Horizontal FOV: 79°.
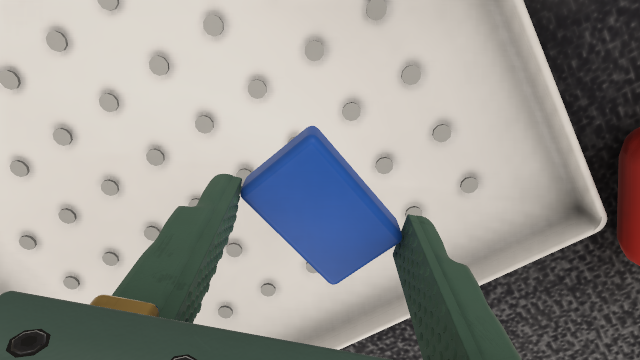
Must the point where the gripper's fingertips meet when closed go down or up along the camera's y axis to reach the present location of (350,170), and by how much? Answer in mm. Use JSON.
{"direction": "up", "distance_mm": 18}

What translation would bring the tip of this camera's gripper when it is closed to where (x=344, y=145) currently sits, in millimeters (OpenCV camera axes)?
(16, -38, 107)

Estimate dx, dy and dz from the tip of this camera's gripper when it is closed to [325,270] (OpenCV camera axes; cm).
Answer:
(0.2, 2.0, -0.2)

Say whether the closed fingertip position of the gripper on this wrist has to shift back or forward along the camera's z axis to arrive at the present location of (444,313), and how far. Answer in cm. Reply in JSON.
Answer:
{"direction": "back", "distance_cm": 4.8}

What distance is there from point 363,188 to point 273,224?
0.117 ft

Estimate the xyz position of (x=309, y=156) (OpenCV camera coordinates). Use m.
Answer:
(-0.004, -0.008, 0.131)

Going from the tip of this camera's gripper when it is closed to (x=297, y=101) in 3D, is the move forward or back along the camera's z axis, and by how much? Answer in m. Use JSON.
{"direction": "forward", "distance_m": 0.096}

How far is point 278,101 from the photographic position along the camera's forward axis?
0.813ft

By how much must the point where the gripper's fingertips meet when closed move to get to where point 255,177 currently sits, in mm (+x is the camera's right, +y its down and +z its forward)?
(-23, -16, -15)

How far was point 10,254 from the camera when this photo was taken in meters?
0.298

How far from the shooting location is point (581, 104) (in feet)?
0.824

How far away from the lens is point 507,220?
0.280 metres

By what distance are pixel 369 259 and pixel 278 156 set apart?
0.174ft

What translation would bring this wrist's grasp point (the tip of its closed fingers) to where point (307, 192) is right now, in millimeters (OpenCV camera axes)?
(-5, -10, -16)

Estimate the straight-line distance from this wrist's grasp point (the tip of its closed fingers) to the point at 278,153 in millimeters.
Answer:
31

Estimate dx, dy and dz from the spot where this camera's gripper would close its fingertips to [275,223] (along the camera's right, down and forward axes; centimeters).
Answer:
(-1.7, 0.1, -1.0)

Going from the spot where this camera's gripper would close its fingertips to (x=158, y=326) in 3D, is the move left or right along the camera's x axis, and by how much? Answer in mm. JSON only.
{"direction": "left", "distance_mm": 25}

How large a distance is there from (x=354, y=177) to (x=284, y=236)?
34mm

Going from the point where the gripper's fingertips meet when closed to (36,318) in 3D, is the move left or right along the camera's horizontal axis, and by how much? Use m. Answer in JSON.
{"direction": "left", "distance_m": 0.041}

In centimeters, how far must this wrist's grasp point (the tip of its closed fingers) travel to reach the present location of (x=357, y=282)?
16.9
